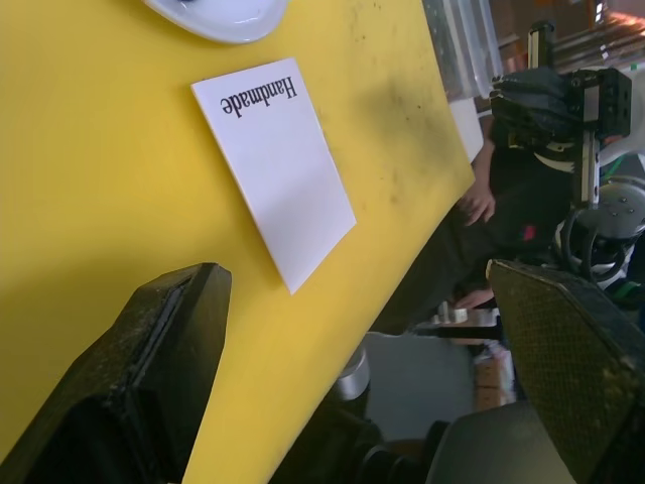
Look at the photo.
How far back from the spot at pixel x=224, y=233 is the spot at pixel x=436, y=89 along the optical axis, in m? A rough figure will do. 0.23
Measure how far the spot at pixel x=601, y=407 and the matchbox at x=275, y=165 are from each other. (in m) A rough figure will do. 0.13
In this picture, how far from the camera is the matchbox at x=275, y=165, in m? A rough figure will do. 0.16
What is the distance between the spot at pixel x=295, y=298 and the spot at pixel x=436, y=89, measured point to point, in m? A rough figure will do. 0.29
Relative to the camera, is the spot at pixel x=295, y=298 farther off than the spot at pixel x=507, y=110? Yes or no? No
Can you measure the spot at pixel x=224, y=233 to the spot at pixel x=333, y=278, in m? A rough figure will do. 0.08
what depth is the spot at pixel x=333, y=278 at
(in m) A rough figure will do. 0.20
